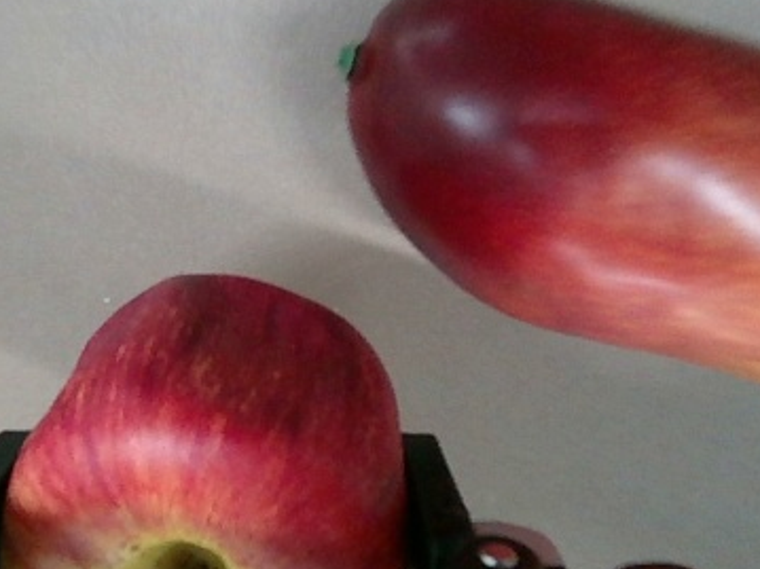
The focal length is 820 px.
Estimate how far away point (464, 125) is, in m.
0.145
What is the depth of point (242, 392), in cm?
12.5
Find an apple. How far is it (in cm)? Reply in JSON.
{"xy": [206, 502], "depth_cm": 11.7}
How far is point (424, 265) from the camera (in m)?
0.206
